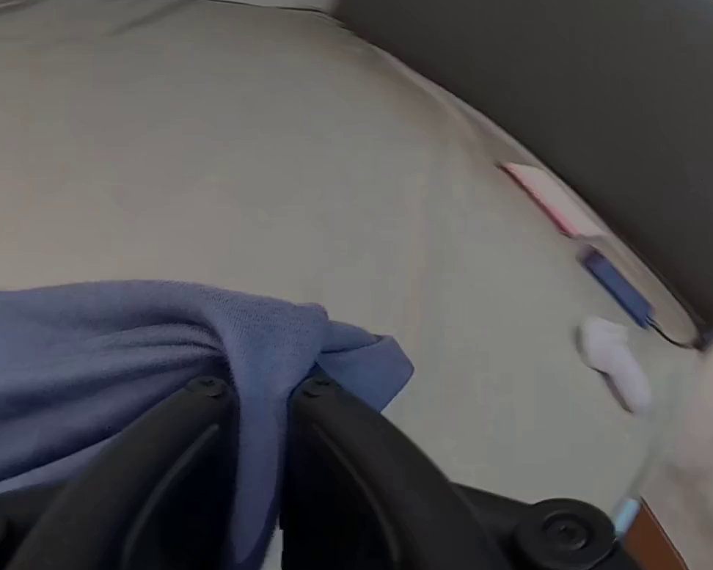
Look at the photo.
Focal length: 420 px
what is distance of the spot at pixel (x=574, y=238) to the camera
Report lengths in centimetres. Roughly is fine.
68

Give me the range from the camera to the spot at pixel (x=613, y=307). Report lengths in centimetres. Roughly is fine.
59

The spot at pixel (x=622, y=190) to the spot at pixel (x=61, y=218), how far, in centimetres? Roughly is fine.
91

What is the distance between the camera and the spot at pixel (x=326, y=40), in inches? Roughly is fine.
39

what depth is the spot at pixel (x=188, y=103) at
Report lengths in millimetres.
536

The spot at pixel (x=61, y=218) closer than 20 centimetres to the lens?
no

